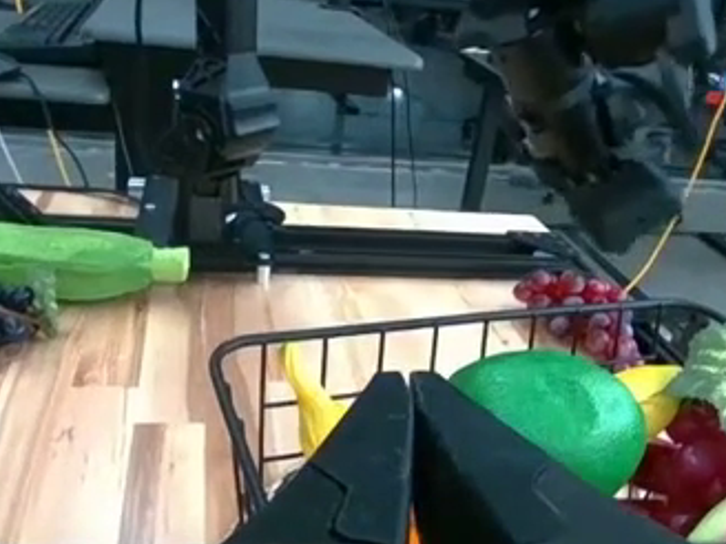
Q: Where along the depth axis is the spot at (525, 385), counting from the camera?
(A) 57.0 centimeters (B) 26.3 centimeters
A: B
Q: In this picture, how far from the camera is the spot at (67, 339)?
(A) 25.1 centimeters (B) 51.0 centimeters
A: B
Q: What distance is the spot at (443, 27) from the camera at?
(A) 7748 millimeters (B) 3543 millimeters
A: B
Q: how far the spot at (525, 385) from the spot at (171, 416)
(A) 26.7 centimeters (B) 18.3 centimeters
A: A
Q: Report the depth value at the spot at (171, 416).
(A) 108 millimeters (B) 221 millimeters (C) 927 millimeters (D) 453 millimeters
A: D
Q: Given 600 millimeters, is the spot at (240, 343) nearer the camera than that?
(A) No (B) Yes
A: B
